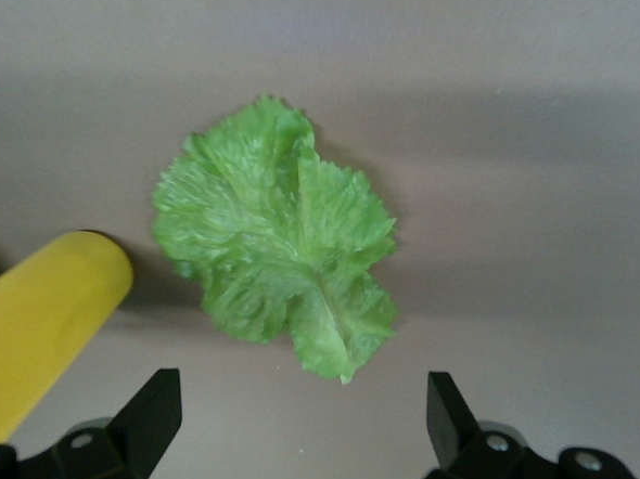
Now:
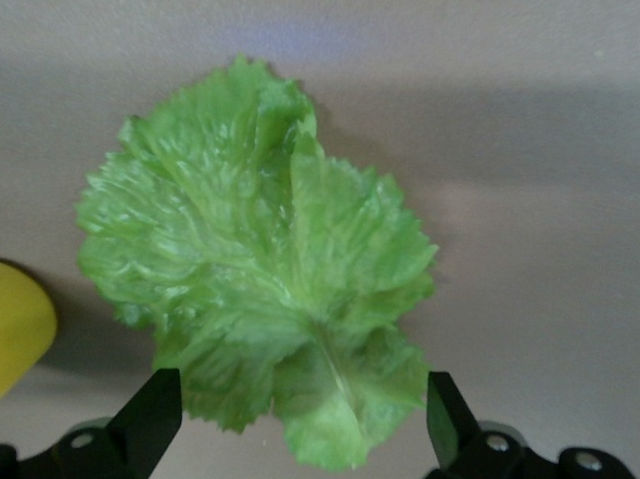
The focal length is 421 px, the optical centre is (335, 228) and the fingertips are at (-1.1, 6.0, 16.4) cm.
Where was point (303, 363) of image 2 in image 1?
[307, 300]
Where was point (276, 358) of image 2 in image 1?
[288, 295]
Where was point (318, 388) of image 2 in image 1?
[317, 318]
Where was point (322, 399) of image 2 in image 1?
[320, 327]
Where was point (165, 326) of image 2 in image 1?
[210, 278]
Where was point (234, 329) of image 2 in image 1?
[260, 276]
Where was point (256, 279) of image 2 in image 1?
[274, 242]
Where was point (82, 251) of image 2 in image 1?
[155, 224]
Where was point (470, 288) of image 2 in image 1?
[421, 249]
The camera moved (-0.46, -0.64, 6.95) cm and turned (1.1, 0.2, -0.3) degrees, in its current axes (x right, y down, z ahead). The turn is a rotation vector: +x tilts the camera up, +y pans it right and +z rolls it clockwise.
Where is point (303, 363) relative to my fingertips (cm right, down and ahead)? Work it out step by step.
Same point in image 1: (307, 300)
Lens distortion: small
Corrected for the turn = (307, 300) rotated by (-1.1, -0.2, 0.3) degrees = (305, 308)
Disparity in y = 308 − 363 = -55 px
Pixels from centre = 308 − 228 = 80 px
Depth = (focal length × move down − pixels from centre × move ahead) / disparity = (421 × (-0.64) − 80 × 6.95) / (-55) = (-269.44 − 556) / (-55) = -825.44 / (-55) = 15.0 cm
Right of the camera = (x − centre x) × depth / focal length = (303 − 335) × 15.0 / 421 = -1.1 cm
Down from the camera = (y − centre y) × depth / focal length = (363 − 228) × 15.0 / 421 = 4.8 cm
Offset = (right, down, depth) − fingertips = (-1.1, 4.8, 15.0) − (-1.1, 6.0, 16.4) = (0.0, -1.2, -1.4) cm
Is that point where the fingertips would close? maybe
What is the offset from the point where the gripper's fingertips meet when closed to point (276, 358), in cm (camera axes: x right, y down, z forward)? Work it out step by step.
Same point in image 1: (288, 295)
Lens distortion: small
Corrected for the turn = (288, 295) rotated by (-1.1, -0.2, 0.3) degrees = (286, 303)
Disparity in y = 303 − 358 = -55 px
Pixels from centre = 303 − 228 = 75 px
Depth = (focal length × move down − pixels from centre × move ahead) / disparity = (421 × (-0.64) − 75 × 6.95) / (-55) = (-269.44 − 521.25) / (-55) = -790.69 / (-55) = 14.4 cm
Right of the camera = (x − centre x) × depth / focal length = (276 − 335) × 14.4 / 421 = -2.0 cm
Down from the camera = (y − centre y) × depth / focal length = (358 − 228) × 14.4 / 421 = 4.4 cm
Offset = (right, down, depth) − fingertips = (-2.0, 4.4, 14.4) − (-1.1, 6.0, 16.4) = (-0.9, -1.6, -2.0) cm
Is that point where the fingertips would close? maybe
